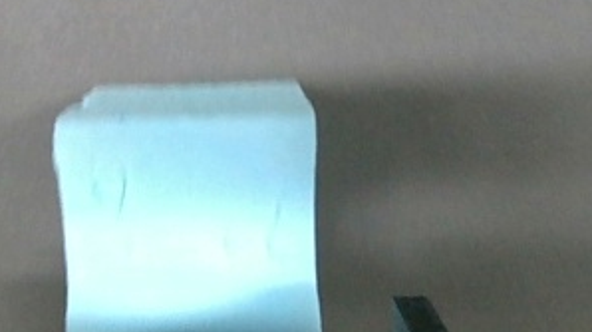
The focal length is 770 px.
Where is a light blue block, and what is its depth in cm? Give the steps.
Position in the image: (185, 179)
Opposite edges: (65, 246), (314, 237)
Span in pixels = sqrt((314 - 65)**2 + (246 - 237)**2) = 249 px
Actual span ~ 5.5 cm
Distance from the camera = focal length * actual span / span in pixels = 770 * 5.5 / 249 = 17.0 cm
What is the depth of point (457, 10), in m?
0.218
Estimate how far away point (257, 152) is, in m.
0.167
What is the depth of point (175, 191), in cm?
16.8
